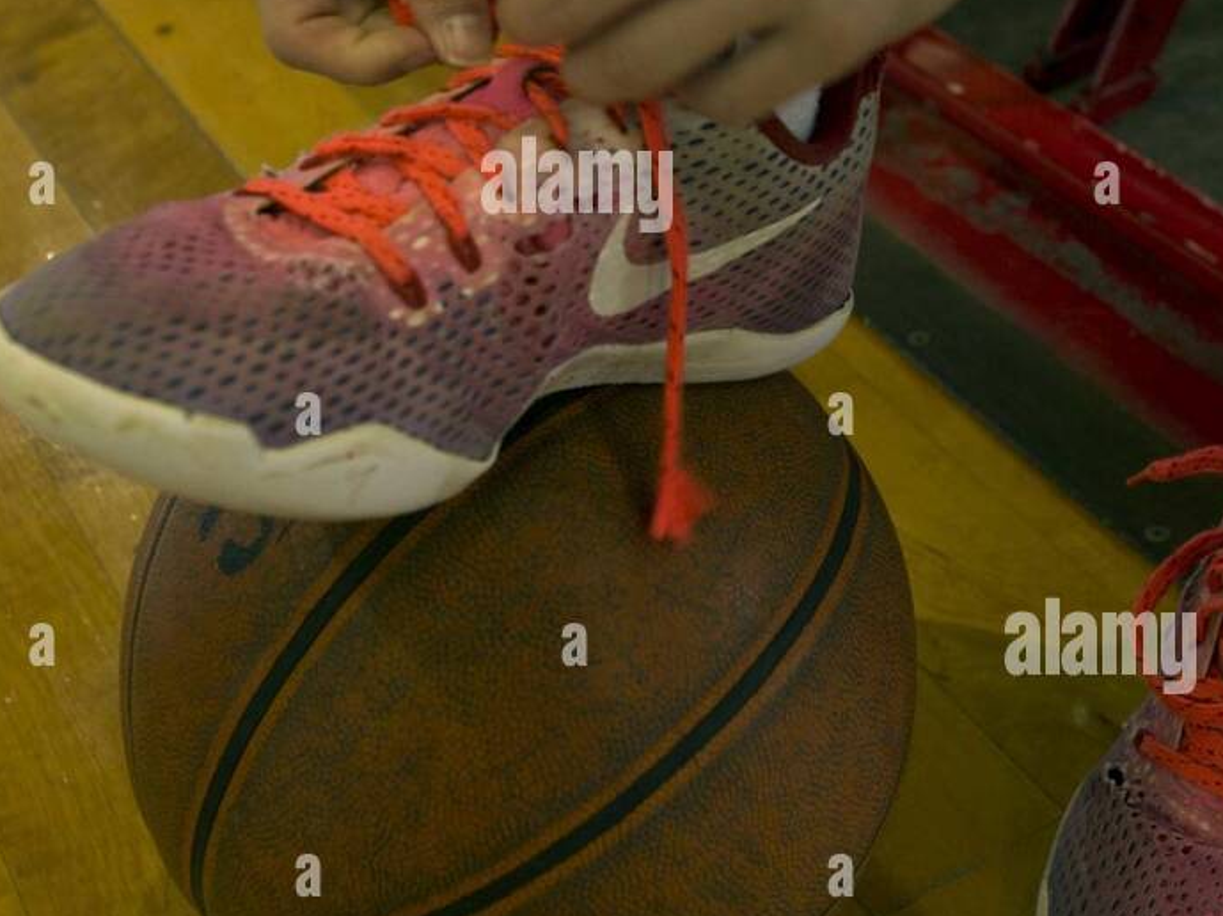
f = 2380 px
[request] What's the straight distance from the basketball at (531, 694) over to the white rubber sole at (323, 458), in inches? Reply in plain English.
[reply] 4.3 inches
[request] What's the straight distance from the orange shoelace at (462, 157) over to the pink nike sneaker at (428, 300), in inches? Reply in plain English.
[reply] 2.1 inches
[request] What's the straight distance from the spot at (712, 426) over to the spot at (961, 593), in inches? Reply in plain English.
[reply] 9.8 inches
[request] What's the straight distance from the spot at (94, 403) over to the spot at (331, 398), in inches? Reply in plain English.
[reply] 2.7 inches
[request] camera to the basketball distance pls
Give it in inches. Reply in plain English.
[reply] Roughly 28.9 inches.
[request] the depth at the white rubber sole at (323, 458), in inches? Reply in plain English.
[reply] About 26.9 inches.
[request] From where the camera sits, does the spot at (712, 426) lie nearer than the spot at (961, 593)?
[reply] Yep.
